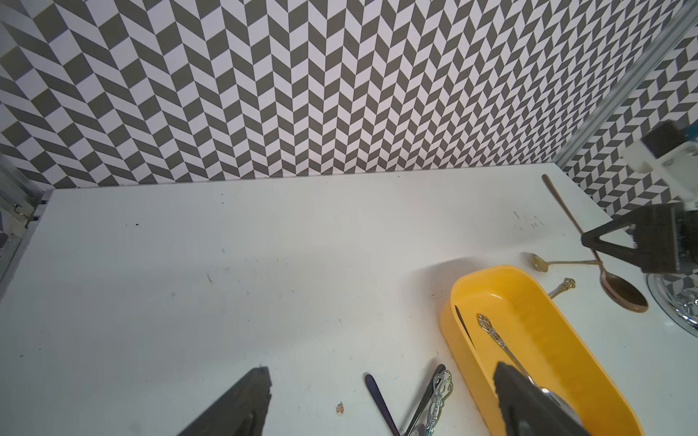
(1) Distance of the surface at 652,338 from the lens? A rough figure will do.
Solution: Its depth is about 45 cm.
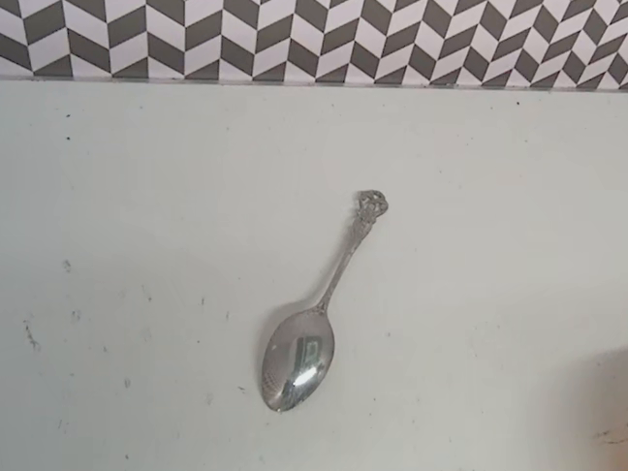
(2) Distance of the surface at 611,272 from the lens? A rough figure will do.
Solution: Its depth is about 46 cm.
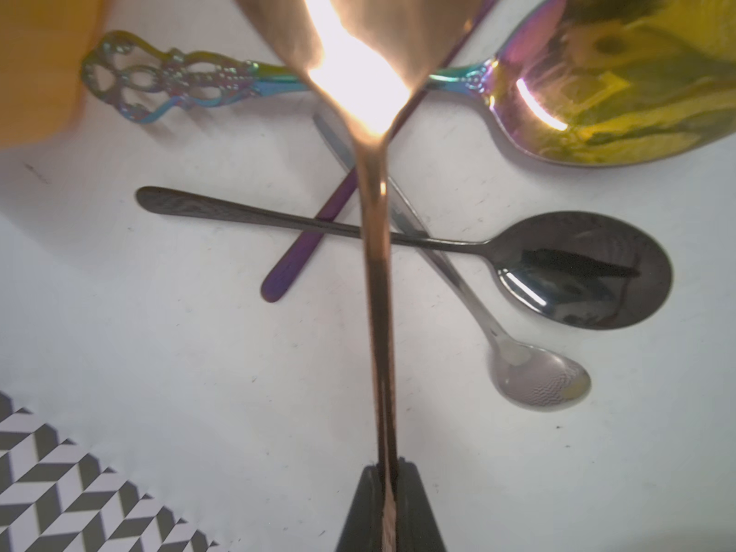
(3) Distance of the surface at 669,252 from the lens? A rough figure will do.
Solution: Its depth is about 11 cm.
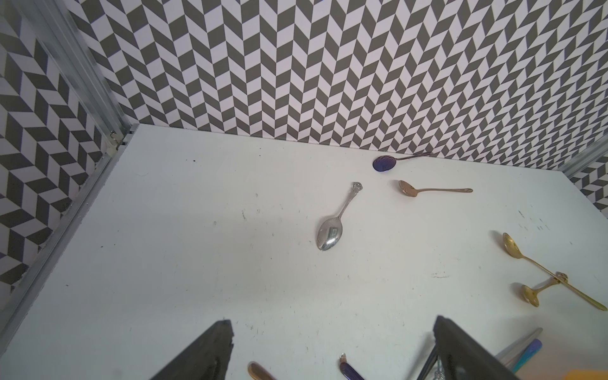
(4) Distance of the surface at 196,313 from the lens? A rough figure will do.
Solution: Its depth is about 25 cm.
